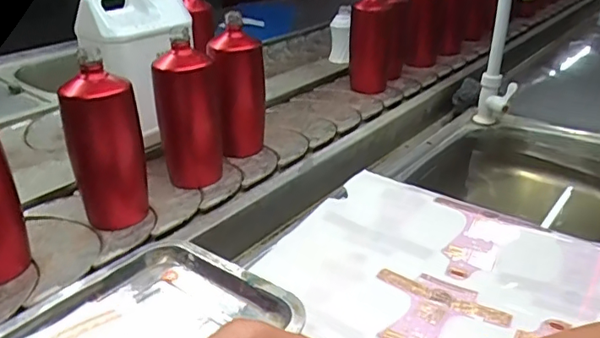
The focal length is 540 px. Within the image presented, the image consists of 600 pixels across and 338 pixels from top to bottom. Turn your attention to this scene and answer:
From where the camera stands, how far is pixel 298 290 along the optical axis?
549 millimetres

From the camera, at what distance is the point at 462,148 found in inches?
39.72

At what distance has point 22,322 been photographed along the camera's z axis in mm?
463

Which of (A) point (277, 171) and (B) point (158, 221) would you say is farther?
(A) point (277, 171)

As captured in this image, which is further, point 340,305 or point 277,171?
point 277,171

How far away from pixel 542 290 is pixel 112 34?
628 mm

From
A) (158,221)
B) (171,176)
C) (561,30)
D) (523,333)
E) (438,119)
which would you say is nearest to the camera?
(523,333)

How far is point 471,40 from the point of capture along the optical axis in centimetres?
134.3

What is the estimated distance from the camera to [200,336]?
449 millimetres

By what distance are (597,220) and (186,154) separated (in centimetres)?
70.6

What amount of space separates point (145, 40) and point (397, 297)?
0.50 meters

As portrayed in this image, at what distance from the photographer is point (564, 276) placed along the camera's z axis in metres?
0.56

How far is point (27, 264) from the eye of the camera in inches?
23.40

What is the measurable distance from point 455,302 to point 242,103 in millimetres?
449

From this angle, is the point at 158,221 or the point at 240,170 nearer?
the point at 158,221

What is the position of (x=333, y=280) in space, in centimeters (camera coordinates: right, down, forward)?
(3.6, 12.0, 57.5)

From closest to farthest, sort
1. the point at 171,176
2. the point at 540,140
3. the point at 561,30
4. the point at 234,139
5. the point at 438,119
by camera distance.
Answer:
1. the point at 171,176
2. the point at 234,139
3. the point at 540,140
4. the point at 438,119
5. the point at 561,30

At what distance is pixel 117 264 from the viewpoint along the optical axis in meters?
0.53

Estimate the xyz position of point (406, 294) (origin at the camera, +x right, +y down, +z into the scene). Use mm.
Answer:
(109, 129, 550)

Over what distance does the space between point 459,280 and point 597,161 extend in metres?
0.52

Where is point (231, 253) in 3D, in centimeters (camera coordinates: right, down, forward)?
(-9.1, 11.1, 70.6)

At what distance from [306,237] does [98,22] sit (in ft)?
1.37

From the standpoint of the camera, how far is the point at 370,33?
1.02 m
